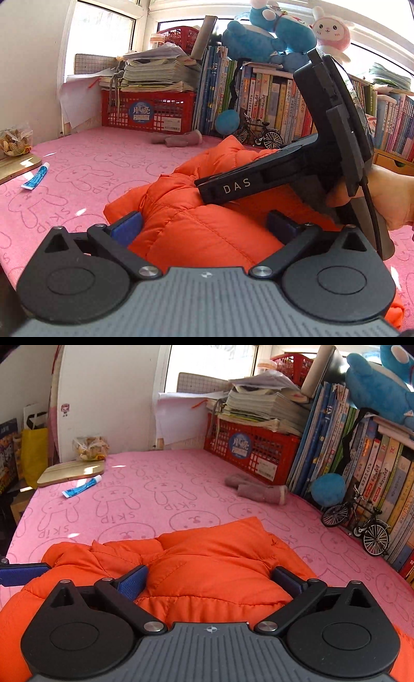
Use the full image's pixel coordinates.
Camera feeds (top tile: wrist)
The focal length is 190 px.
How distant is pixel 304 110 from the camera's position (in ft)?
1.71

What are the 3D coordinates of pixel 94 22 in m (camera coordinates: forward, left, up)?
(0.486, 0.431, 0.557)

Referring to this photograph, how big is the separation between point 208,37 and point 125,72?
11.57 inches

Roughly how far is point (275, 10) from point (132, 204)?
2.214ft

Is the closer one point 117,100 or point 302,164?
point 302,164

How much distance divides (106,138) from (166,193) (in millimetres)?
441

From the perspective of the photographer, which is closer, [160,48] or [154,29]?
[160,48]

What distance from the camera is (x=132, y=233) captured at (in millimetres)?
114

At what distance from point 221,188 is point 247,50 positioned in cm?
52.4

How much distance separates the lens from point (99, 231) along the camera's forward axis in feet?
0.27

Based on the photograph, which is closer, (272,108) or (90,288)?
(90,288)

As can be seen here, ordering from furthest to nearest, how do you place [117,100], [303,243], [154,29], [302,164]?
[154,29] → [117,100] → [302,164] → [303,243]

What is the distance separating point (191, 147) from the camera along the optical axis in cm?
49.3

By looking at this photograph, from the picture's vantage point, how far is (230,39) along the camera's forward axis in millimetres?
495

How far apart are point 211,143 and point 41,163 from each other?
17.18 inches

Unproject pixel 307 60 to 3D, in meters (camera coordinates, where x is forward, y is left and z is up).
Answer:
(0.474, -0.314, 0.334)

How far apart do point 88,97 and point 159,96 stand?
0.919 feet

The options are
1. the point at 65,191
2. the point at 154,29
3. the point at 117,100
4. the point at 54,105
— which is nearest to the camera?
the point at 65,191

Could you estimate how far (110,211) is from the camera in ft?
0.47

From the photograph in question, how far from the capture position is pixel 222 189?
149 millimetres

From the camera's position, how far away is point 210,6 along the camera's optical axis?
0.62 m

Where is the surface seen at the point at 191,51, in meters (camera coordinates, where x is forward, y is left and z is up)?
(0.512, 0.044, 0.349)

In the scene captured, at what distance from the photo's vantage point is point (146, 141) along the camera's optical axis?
0.51m
